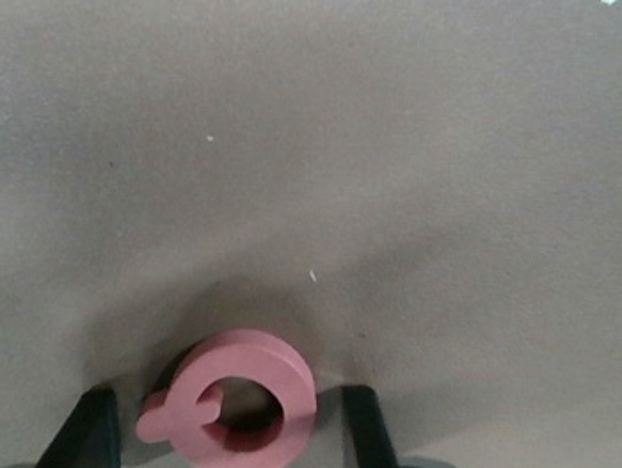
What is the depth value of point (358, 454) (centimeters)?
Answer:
About 13.1cm
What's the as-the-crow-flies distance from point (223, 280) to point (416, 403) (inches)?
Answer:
About 2.0in
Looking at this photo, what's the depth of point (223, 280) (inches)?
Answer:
About 5.8in
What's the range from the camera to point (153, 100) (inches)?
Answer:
About 5.2in
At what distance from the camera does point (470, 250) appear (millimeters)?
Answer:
About 148mm
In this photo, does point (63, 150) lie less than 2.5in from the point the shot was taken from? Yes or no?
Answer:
No
